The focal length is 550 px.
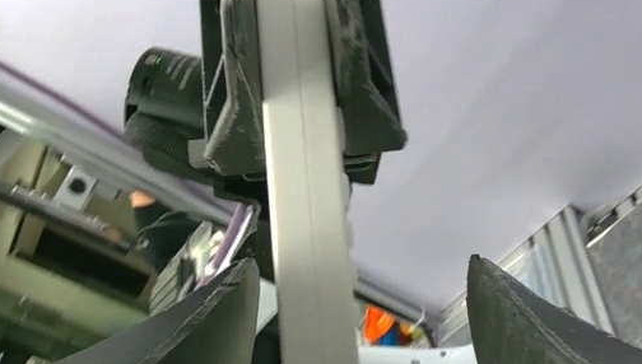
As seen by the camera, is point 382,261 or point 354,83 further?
point 382,261

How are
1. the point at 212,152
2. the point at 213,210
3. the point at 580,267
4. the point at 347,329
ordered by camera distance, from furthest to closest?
the point at 213,210, the point at 580,267, the point at 212,152, the point at 347,329

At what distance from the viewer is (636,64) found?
59.9 centimetres

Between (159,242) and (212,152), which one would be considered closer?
(212,152)

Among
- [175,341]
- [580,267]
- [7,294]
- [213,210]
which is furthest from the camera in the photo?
[7,294]

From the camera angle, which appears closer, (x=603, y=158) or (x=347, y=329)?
(x=347, y=329)

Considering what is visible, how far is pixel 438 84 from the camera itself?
64.8 centimetres

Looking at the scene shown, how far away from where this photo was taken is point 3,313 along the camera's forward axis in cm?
465.0

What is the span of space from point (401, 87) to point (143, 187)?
14.82 inches

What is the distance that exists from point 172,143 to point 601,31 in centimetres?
49.9

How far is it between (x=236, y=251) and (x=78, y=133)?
477 mm

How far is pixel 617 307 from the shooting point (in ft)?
1.850

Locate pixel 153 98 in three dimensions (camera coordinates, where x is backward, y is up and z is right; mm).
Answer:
(-298, 43, -87)

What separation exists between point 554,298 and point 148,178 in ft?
1.816

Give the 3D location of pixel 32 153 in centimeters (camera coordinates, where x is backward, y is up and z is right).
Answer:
(-439.4, 21.5, -219.2)

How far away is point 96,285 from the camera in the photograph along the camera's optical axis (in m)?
4.923

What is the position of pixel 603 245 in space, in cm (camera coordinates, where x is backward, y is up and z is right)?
(-62.9, -7.5, 33.8)

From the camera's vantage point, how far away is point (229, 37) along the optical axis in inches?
5.13

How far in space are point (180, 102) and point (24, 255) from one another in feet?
16.918

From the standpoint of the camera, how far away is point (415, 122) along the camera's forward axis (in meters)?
0.685

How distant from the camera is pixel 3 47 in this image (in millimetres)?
706

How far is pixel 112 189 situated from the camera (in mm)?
778

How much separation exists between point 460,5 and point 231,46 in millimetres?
516
